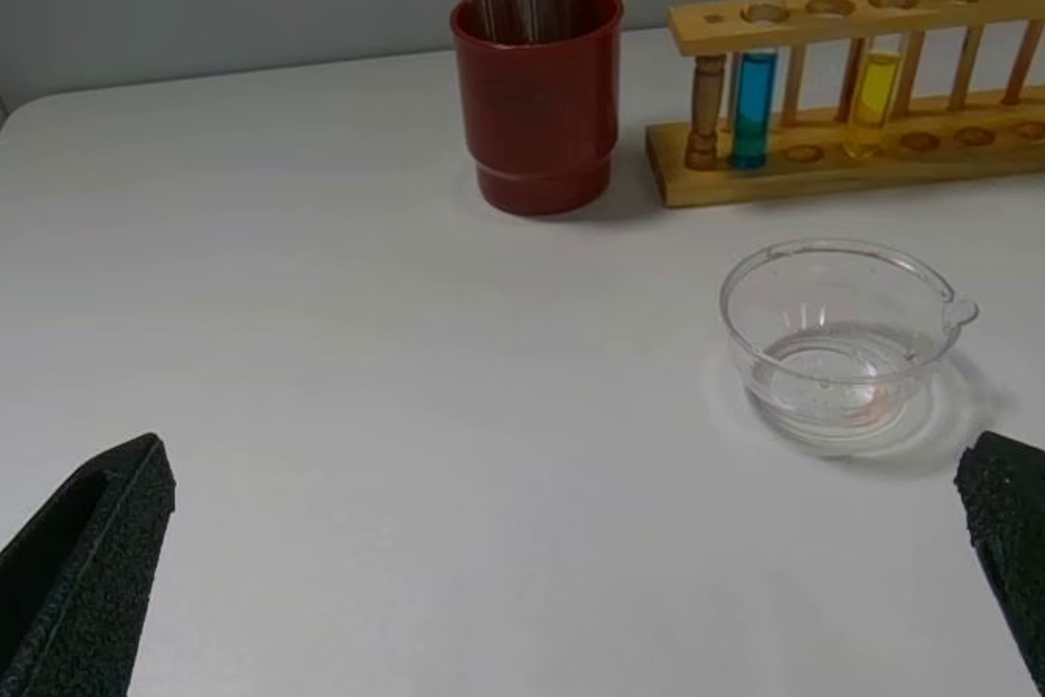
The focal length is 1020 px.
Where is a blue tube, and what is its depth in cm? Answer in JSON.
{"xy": [755, 65], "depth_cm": 47.6}
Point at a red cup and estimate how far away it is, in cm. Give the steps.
Location: (538, 89)
Edges: (462, 102), (616, 93)
Size in the image = sqrt((616 - 462)**2 + (102 - 93)**2) = 154 px
Physical size ~ 7.3 cm
Depth = focal length * physical size / size in the image = 1020 * 7.3 / 154 = 48.4 cm
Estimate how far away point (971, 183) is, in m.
0.501
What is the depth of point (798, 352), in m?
0.426
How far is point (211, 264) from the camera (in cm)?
51.1
